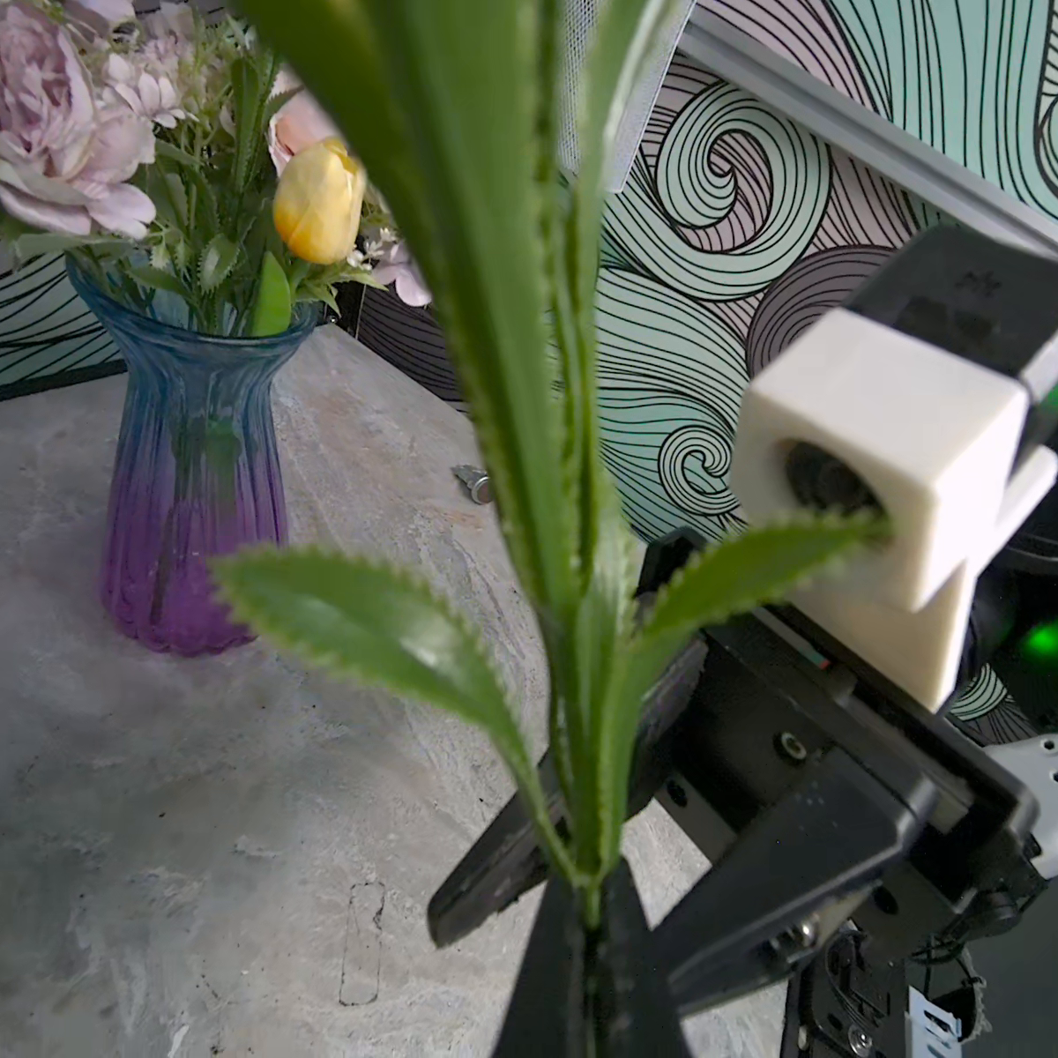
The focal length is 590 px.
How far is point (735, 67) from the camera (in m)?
0.499
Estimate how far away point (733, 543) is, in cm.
8.7
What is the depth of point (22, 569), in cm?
38.6
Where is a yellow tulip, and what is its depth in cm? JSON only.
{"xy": [321, 185], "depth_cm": 23.1}
